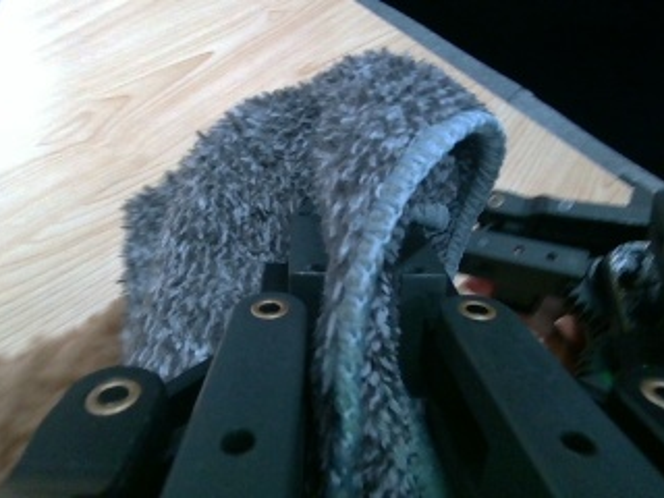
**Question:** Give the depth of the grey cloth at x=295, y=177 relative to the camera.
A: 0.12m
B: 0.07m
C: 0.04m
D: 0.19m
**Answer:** A

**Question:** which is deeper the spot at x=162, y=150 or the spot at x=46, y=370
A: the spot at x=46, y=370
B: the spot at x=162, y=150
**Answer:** B

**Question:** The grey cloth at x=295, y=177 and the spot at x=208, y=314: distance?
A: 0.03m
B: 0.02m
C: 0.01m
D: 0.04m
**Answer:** D

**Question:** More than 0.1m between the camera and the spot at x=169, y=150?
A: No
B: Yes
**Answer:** B

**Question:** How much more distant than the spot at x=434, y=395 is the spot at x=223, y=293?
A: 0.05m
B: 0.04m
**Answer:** B

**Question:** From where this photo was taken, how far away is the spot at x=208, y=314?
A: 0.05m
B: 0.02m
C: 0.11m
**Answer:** C

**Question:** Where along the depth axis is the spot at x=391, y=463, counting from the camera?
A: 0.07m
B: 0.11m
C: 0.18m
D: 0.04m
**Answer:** A

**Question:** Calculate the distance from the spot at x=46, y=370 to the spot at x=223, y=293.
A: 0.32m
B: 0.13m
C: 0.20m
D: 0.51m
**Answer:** B

